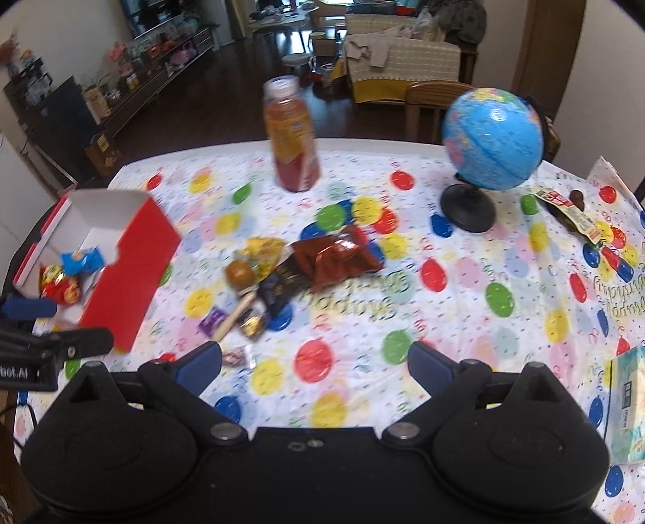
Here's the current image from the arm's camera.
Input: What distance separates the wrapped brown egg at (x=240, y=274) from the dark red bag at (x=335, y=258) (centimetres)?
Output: That's roughly 12.4 cm.
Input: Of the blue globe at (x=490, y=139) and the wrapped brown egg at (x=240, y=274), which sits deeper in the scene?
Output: That would be the wrapped brown egg.
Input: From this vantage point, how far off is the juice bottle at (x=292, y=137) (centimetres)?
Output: Maybe 39.3 cm.
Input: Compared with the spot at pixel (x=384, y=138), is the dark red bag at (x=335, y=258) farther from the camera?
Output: No.
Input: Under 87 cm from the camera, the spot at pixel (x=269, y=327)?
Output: Yes.
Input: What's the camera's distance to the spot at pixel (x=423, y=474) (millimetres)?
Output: Its depth is about 44 mm.
